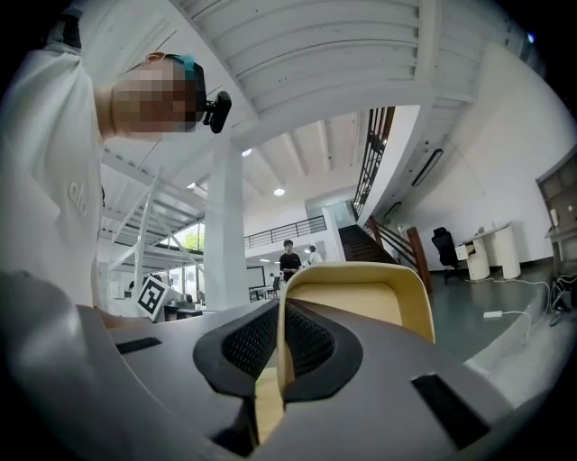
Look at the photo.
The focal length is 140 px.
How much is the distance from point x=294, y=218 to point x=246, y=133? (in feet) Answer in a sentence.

They're about 19.6 ft apart.

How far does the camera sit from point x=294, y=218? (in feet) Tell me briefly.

Somewhere near 23.5 ft.

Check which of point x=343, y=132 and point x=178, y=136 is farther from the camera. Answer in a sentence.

Point x=343, y=132, it's more distant.

